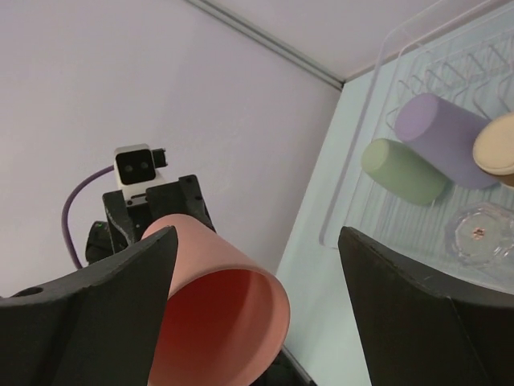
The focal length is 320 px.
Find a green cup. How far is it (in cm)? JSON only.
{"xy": [388, 161], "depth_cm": 41.5}
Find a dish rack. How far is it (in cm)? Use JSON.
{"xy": [464, 66], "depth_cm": 52.1}
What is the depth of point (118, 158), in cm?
36.2
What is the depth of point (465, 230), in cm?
30.6
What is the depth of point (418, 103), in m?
0.367
